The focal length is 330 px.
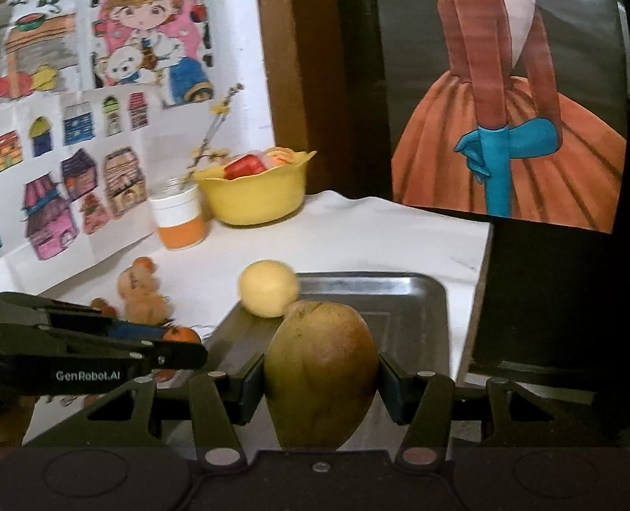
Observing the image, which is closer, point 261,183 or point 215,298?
point 215,298

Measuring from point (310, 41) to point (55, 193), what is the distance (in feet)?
1.790

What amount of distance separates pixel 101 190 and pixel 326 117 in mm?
480

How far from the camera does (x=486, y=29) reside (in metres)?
0.544

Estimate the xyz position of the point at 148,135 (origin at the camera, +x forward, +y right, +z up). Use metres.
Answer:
(0.486, -0.276, 0.204)

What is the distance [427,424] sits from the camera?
0.064 meters

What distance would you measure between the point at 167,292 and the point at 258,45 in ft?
1.731

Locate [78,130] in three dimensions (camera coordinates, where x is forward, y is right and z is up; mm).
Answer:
(366, -335, 184)

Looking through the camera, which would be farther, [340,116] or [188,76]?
[340,116]

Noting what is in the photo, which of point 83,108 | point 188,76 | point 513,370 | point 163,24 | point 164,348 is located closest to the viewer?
point 164,348

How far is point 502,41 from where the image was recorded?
54.0cm

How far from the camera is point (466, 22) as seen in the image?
558 mm

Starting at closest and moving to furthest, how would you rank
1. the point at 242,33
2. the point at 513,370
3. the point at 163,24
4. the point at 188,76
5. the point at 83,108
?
the point at 83,108 < the point at 163,24 < the point at 188,76 < the point at 242,33 < the point at 513,370

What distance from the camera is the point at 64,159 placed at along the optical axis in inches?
13.92

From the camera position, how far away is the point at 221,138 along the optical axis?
63.6 cm

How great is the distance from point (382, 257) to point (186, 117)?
43.0cm

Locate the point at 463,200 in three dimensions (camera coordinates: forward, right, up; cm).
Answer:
(75.8, 36.1, 13.9)

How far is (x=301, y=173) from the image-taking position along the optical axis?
0.543 meters

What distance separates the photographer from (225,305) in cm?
35.9

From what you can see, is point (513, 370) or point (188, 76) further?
point (513, 370)

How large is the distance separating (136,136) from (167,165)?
0.083 metres

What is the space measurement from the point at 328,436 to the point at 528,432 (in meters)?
0.074

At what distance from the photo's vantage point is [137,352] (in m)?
0.150
